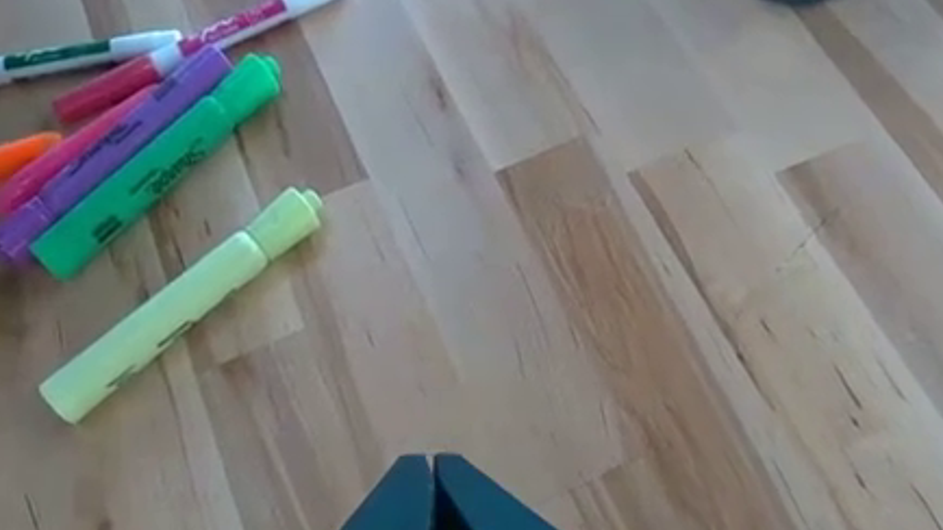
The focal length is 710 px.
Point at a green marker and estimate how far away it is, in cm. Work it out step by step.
Position in the image: (146, 177)
Opposite edges: (44, 267), (276, 64)
Size in the image = sqrt((276 - 44)**2 + (267 - 64)**2) = 308 px
Physical size ~ 12.1 cm
Depth = focal length * physical size / size in the image = 710 * 12.1 / 308 = 27.9 cm
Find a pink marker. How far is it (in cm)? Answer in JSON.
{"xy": [31, 179], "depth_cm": 28.6}
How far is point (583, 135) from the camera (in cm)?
26.9
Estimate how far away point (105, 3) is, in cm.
32.4
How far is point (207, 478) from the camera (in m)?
0.246
